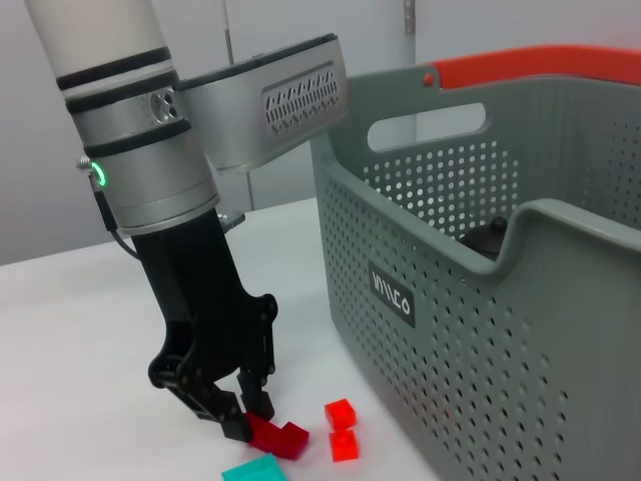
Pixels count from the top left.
Q: the red block at pixel column 342, row 415 how wide
Measure in centimeters.
A: 1.7 cm
Q: What's the as-the-crow-flies distance from the grey-green storage bin at pixel column 504, row 361 to the red block at pixel column 342, row 415 (centimeters)?
A: 16.4 cm
Q: quick check: the red block at pixel column 342, row 415 or the grey-green storage bin closer to cam?
A: the grey-green storage bin
